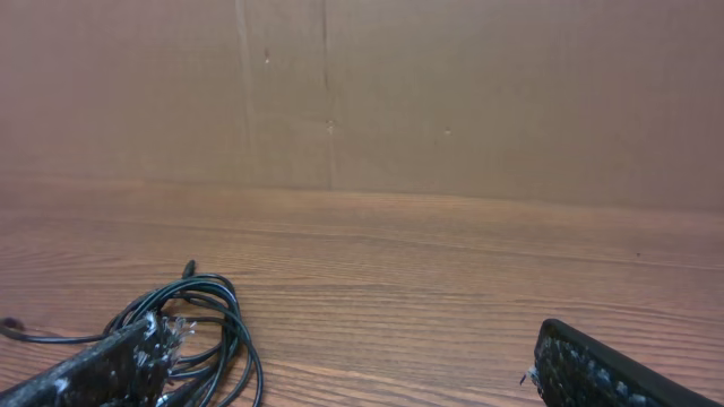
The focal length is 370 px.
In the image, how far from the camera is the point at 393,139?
608mm

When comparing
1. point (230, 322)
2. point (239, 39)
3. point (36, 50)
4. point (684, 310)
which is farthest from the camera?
point (36, 50)

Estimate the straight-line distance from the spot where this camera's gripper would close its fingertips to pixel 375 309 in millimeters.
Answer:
291

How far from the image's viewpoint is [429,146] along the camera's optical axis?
23.69 inches

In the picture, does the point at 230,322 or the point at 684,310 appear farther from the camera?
the point at 684,310

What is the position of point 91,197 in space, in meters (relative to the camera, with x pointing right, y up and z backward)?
(-0.484, 0.008, -0.658)

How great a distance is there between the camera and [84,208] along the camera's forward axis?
61.3 cm

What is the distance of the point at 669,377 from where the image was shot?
29.4cm

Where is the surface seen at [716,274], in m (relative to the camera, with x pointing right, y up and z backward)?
(0.407, -0.082, -0.414)

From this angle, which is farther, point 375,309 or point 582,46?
point 582,46

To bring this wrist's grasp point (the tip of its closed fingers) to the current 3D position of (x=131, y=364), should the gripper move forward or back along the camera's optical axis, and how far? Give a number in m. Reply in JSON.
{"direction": "back", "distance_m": 0.018}

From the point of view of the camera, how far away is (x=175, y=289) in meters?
0.367

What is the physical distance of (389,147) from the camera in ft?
2.015

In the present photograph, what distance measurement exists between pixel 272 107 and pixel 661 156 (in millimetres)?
613

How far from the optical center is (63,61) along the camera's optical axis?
2.143 ft

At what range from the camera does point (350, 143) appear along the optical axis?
24.54 inches

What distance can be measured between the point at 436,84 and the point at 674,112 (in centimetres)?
34.0

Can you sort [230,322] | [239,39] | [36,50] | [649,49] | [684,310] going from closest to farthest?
[230,322] → [684,310] → [649,49] → [239,39] → [36,50]

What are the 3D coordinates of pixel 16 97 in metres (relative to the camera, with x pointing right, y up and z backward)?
(-0.658, 0.200, -0.700)

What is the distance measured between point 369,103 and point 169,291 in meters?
0.395

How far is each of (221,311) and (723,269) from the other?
558 millimetres

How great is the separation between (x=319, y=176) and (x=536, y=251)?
14.55 inches

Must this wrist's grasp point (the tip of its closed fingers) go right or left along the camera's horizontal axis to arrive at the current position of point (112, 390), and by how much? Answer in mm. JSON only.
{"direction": "left", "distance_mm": 49}

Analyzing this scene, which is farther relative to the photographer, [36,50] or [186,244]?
[36,50]

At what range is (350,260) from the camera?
0.457 m

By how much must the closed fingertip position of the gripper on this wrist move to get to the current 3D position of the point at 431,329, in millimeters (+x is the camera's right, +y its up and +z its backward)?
(69, -86, -253)

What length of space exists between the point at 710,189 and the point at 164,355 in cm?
74.3
